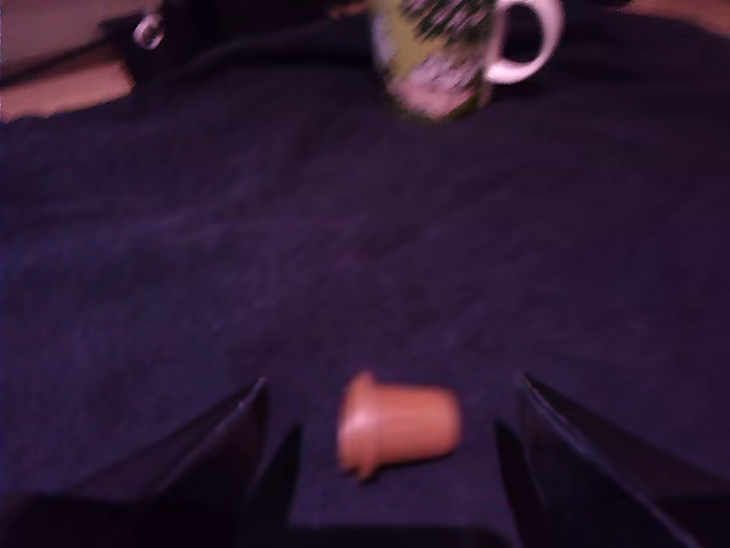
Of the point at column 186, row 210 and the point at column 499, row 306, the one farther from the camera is the point at column 186, row 210.
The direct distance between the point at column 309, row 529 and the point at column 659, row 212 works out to 0.20 metres.
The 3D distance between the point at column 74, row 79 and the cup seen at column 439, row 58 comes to 0.30 metres.
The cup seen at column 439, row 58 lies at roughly 0.29 metres from the camera.
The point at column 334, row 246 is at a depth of 0.24 metres.
